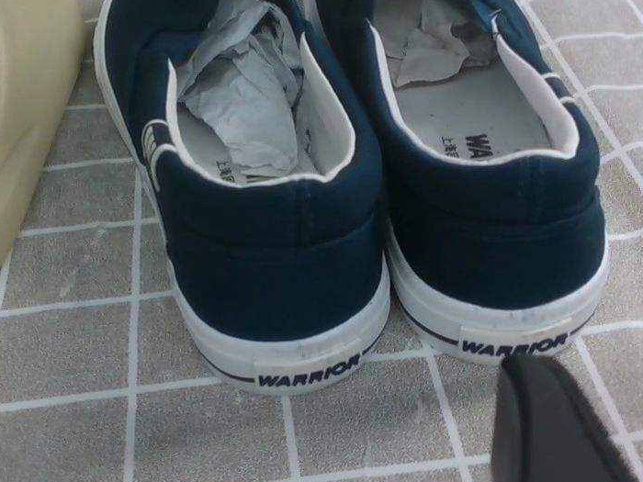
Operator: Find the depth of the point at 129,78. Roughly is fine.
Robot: About 12 in.
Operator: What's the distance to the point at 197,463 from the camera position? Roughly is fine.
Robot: About 10 in.
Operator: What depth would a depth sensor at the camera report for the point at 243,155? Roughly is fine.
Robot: About 12 in.
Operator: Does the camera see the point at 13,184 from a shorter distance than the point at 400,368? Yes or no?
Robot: No.
